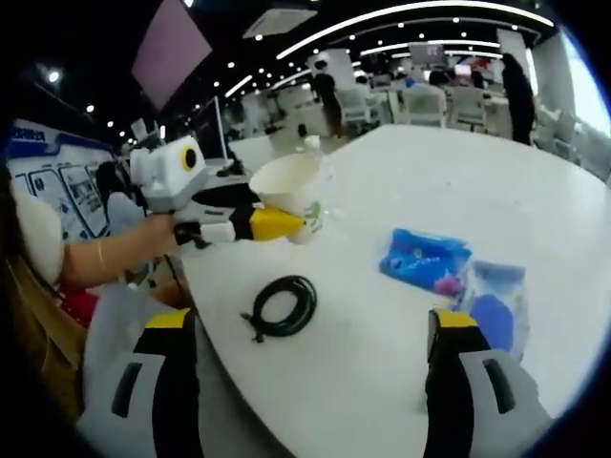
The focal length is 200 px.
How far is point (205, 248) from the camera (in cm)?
51.0
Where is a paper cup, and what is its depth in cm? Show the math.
Pixel: (287, 183)
Endpoints: (274, 160), (322, 224)
Span in the image = √((322 − 274)² + (224 − 160)²) = 80 px
Real span ≈ 8.5 cm
Distance from the camera = focal length × real span ÷ span in the image = 200 × 8.5 ÷ 80 = 21.2 cm
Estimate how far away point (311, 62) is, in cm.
363.8
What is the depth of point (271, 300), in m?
0.32
